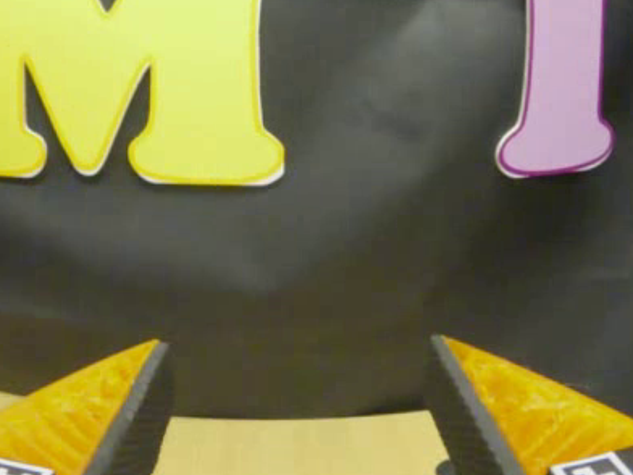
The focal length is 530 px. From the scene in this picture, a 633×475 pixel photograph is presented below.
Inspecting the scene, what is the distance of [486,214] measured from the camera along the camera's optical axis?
519 millimetres

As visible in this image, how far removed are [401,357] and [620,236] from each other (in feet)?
1.02

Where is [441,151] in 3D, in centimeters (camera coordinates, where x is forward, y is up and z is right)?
(49.0, 9.2, 12.3)

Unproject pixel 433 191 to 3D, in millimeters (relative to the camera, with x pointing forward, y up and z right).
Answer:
(502, 49, 116)

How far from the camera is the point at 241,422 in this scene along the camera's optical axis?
606mm

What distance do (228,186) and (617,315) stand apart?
0.53 meters

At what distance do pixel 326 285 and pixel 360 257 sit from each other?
0.05 meters

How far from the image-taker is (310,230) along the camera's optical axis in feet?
1.64

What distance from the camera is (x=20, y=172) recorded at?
1.507 ft

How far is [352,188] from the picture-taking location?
0.49m

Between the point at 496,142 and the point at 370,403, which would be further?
the point at 370,403

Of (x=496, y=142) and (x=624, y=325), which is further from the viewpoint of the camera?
(x=624, y=325)

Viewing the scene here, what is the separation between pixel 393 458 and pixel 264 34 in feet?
1.73

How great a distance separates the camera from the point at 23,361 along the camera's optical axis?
55.3cm

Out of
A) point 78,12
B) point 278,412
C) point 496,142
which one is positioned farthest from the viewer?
point 278,412

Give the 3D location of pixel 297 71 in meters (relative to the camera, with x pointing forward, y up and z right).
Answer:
(0.458, 0.173, -0.017)

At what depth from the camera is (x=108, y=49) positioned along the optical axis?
432 millimetres

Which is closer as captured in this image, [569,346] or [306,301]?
[306,301]

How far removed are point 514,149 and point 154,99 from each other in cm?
35.9

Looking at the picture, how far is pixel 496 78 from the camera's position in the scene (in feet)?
1.54

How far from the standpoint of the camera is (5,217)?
0.47 meters

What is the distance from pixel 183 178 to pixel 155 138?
50 millimetres

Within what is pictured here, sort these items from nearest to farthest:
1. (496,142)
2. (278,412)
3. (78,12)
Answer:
1. (78,12)
2. (496,142)
3. (278,412)
